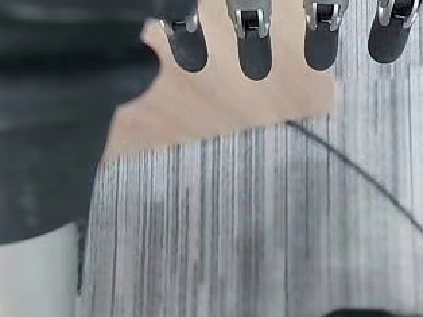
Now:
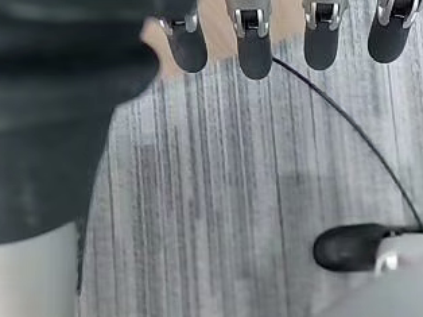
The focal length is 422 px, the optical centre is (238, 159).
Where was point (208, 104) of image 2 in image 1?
[222, 167]
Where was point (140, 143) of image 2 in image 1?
[150, 201]
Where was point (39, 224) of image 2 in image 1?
on the gripper
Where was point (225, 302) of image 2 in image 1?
out of view
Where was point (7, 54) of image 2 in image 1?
on the gripper
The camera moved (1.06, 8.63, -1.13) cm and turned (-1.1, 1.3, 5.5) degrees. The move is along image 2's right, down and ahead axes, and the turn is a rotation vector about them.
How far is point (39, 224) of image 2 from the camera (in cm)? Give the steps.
Match in image 1: it moves with the camera, so can't triangulate
Estimated depth ≈ 6.3 cm
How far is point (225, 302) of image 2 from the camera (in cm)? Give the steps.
Match in image 1: out of view, so can't triangulate
Estimated depth ≈ 61.6 cm
